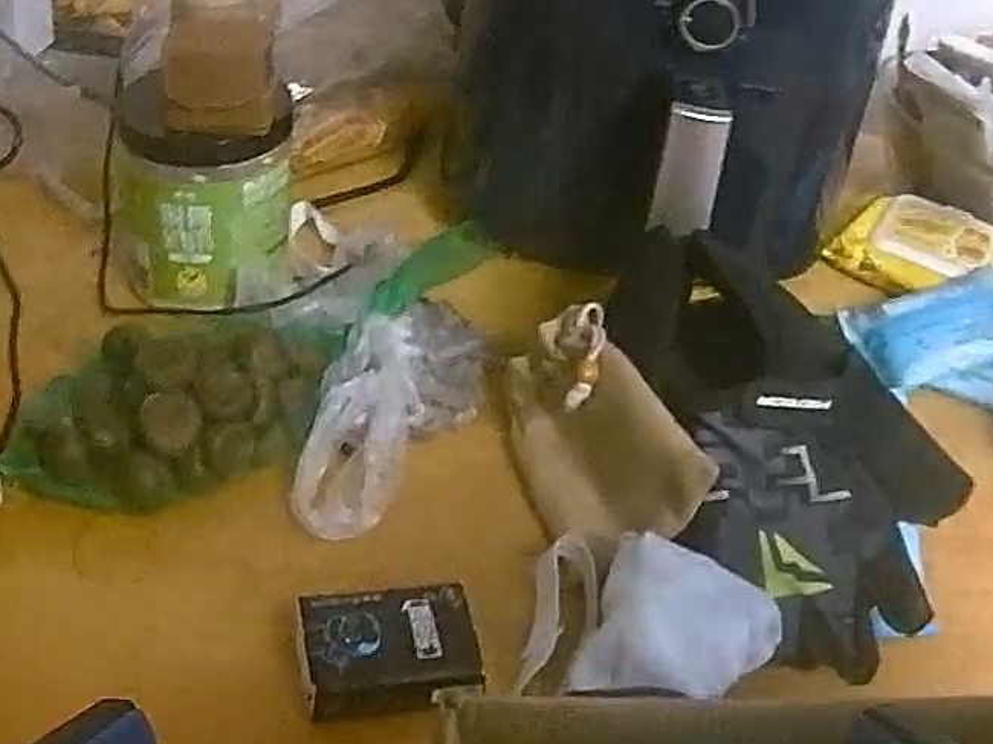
Actual length of the black box, please. Use a full sentence. -> Lengthwise, the black box comes in at around 7.1 cm.
Can you tell whether the black box is broader than 10 cm? Reply YES or NO. -> NO.
How far away does the black box sit from the point where this was shot? Use a full sentence. -> The photo places the black box at a depth of 44.0 cm.
